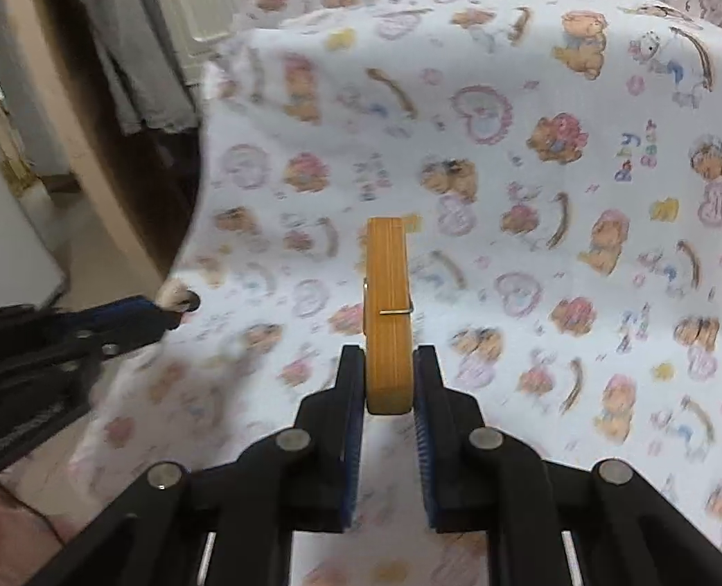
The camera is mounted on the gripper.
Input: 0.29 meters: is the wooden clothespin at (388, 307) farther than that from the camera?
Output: No
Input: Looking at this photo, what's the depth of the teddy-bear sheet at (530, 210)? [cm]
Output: Roughly 23.7 centimeters.
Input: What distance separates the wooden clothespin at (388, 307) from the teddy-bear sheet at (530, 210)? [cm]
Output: Looks like 15.4 centimeters.
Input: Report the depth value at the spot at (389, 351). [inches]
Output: Roughly 4.6 inches from the viewpoint.
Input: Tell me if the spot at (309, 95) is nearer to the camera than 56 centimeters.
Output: Yes
